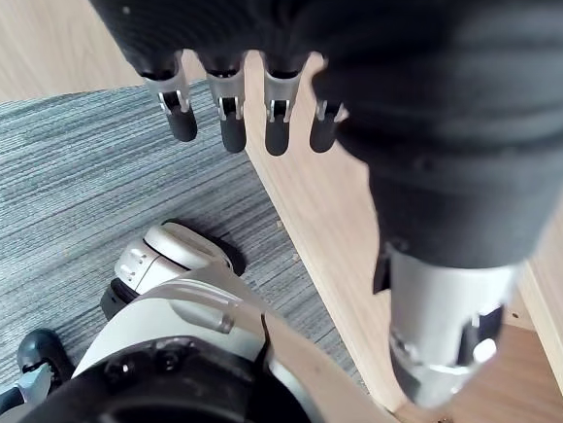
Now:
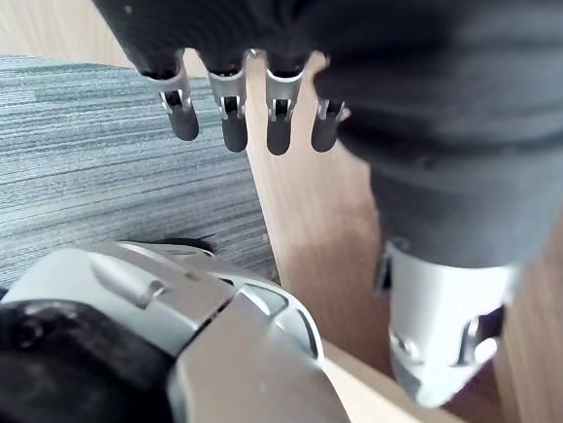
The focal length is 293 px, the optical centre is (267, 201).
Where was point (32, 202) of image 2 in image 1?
[49, 242]
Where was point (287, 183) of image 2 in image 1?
[289, 167]
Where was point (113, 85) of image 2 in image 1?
[96, 109]
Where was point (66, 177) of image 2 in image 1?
[74, 210]
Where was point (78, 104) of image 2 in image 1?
[67, 137]
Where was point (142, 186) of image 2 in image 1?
[148, 202]
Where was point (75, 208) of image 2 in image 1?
[91, 238]
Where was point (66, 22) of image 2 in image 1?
[33, 61]
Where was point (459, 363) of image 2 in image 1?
on the gripper
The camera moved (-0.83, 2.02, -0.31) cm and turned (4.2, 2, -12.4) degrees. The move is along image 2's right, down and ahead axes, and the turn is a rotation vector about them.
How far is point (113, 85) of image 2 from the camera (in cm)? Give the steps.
Match in image 1: (96, 109)
Lens distortion: small
Without the rotation = (96, 109) rotated by (-4.2, -2, 12.4) degrees = (108, 95)
Disparity in y = 95 − 85 = 10 px
Pixels from centre = 95 − 201 = -106 px
Depth = (focal length × move down − pixels from centre × move ahead) / disparity = (293 × 2.02 − (-106) × (-0.31)) / 10 = (591.86 − 32.86) / 10 = 559 / 10 = 55.9 cm
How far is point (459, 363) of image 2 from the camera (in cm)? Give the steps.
Match in image 1: it moves with the camera, so can't triangulate
Depth ≈ 5.2 cm
